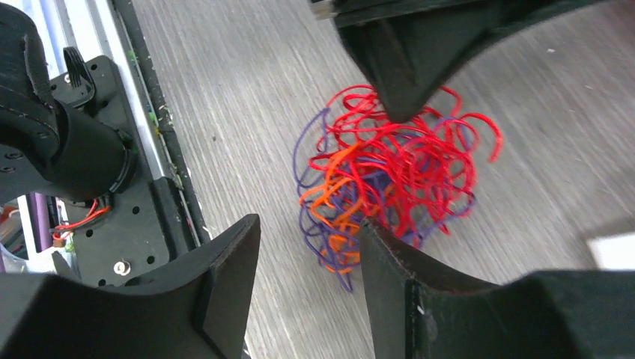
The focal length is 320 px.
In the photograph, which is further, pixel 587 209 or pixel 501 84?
pixel 501 84

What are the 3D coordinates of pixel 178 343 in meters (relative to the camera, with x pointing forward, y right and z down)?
(0.061, -0.026, 0.031)

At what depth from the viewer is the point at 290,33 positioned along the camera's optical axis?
0.272 meters

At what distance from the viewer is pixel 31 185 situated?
18.1 cm

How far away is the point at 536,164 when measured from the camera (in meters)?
0.219

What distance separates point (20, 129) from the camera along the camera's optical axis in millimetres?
155

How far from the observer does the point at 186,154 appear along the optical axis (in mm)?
259

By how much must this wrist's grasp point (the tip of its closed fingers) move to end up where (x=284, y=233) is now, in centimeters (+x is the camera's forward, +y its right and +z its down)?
(8.3, -1.8, 1.8)

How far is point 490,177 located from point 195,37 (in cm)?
26.7

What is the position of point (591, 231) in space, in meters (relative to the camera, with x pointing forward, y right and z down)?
(0.204, 0.178, 0.031)

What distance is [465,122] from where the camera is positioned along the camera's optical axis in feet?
0.739

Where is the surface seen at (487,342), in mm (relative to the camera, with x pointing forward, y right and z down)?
(46, 25, 23)

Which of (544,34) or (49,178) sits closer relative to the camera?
(49,178)

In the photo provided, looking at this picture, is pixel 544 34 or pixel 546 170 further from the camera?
pixel 544 34

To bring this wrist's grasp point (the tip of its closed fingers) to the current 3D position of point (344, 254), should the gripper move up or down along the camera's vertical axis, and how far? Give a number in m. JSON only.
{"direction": "down", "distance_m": 0.030}

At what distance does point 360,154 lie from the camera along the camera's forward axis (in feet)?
0.669

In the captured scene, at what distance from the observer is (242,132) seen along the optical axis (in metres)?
0.256

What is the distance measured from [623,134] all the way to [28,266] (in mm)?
444

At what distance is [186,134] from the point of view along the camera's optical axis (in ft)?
0.864

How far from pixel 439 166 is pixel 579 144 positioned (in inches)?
4.05

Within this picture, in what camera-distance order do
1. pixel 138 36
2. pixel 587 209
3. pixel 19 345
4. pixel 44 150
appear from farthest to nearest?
1. pixel 138 36
2. pixel 587 209
3. pixel 44 150
4. pixel 19 345

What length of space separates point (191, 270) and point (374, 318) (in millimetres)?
63

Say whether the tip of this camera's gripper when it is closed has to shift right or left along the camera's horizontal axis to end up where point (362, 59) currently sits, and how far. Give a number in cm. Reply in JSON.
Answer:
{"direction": "right", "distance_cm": 2.7}

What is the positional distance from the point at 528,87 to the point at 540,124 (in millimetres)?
30

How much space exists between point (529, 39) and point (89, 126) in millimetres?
322

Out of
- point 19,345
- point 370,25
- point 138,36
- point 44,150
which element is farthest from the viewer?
point 138,36

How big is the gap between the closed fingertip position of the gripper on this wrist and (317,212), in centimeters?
7.6
